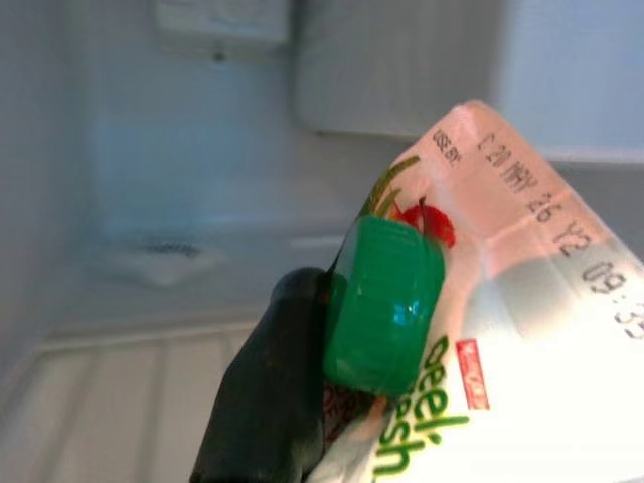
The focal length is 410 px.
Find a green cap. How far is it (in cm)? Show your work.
Position in the image: (388, 307)
Endpoints: (356, 390), (402, 223)
Size in the image = √((402 - 356)² + (390 - 223)²) = 173 px
Real size ≈ 2.6 cm
Depth = focal length · real size / size in the image = 410 · 2.6 / 173 = 6.2 cm
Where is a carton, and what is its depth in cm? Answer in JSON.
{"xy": [503, 303], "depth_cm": 5.8}
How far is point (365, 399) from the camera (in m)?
0.066
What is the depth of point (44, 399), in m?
0.172
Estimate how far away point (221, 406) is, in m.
0.061
